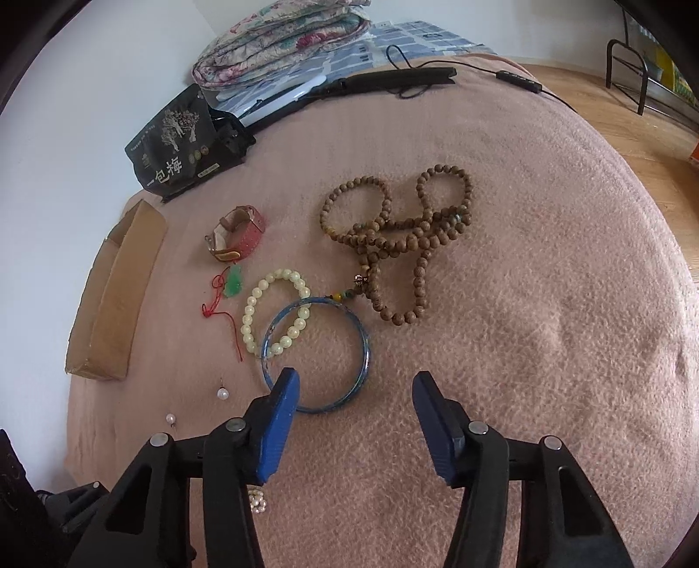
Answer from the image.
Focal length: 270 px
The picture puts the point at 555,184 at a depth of 0.146m.
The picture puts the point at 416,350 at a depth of 0.139m.
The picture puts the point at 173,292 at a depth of 0.248m.
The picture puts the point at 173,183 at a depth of 0.356m.
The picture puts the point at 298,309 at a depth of 0.177m.
